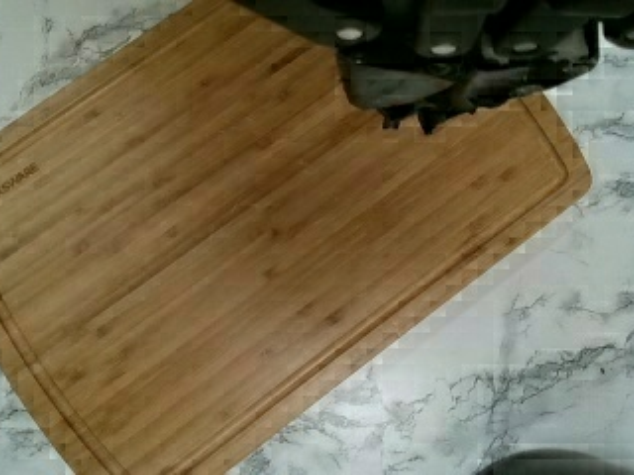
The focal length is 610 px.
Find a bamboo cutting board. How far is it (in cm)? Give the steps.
Pixel: (252, 258)
Edge pixels: (138, 40), (362, 363)
Span in pixels = √((362 − 138)² + (363 − 40)²) = 393 px
Real span ≈ 29.3 cm
Depth = focal length × real span ÷ span in pixels = 610 × 29.3 ÷ 393 = 45.5 cm
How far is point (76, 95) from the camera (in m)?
0.46
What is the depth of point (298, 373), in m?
0.41
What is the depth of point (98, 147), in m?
0.45
